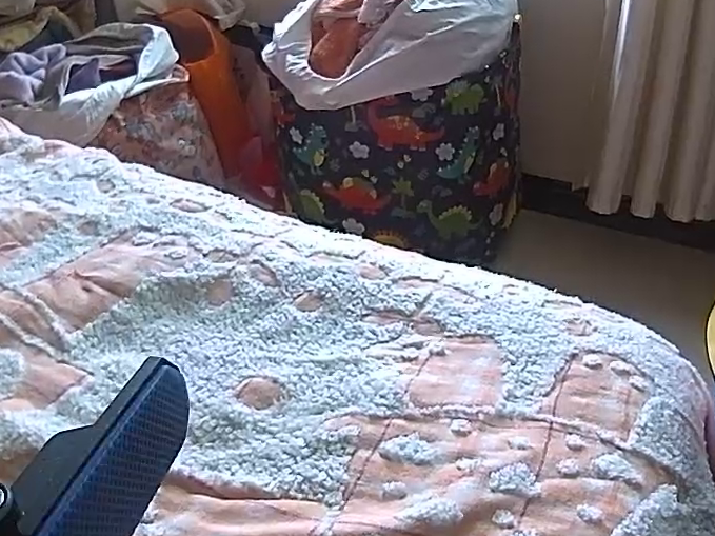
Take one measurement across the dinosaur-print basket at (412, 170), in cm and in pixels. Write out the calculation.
True span ~ 48.7 cm
Edge pixels: (277, 141), (518, 141)
Span in pixels = 518 - 277 = 241 px
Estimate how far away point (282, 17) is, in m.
1.676
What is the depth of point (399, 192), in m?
1.214
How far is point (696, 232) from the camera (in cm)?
143.8
